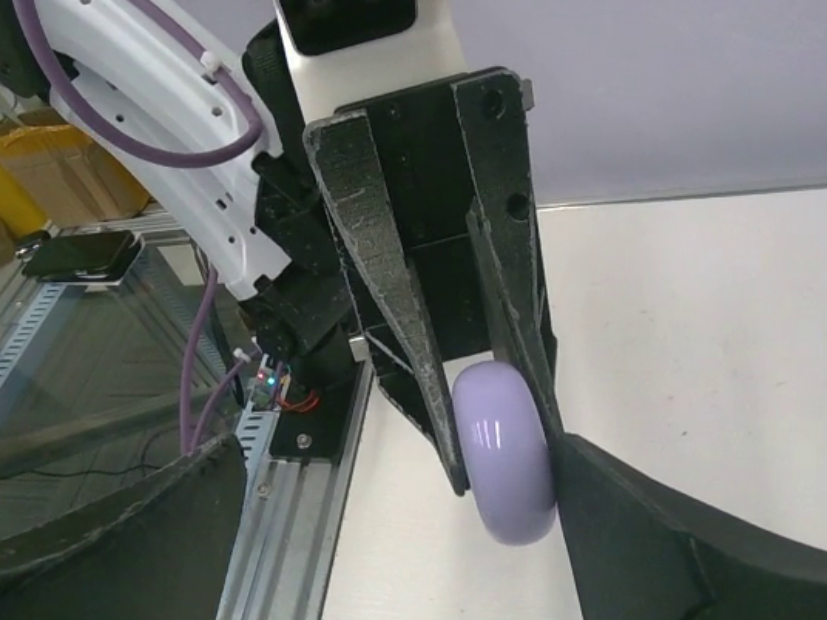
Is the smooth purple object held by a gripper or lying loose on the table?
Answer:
It is held by a gripper.
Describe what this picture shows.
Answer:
A white robot arm with a black two-fingered gripper holds a smooth, shiny purple object above a white surface, with the dark fingers of another gripper in the foreground.
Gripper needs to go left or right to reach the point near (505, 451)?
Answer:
right
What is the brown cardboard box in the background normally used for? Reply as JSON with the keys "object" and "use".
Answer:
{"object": "cardboard box", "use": "storing or shipping things"}
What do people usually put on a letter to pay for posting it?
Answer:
A postage stamp
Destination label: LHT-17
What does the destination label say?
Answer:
The destination label says LHT-17.
